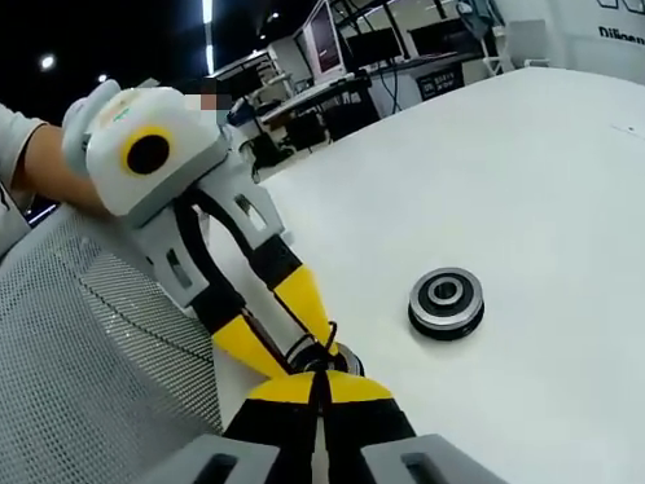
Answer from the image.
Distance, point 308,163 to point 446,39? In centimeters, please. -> 242.0 centimeters
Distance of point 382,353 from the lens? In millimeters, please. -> 146 millimeters
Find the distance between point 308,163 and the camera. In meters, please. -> 0.492 meters
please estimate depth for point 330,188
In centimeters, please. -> 36.1 centimeters
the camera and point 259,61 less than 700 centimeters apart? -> Yep
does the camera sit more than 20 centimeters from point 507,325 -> Nope
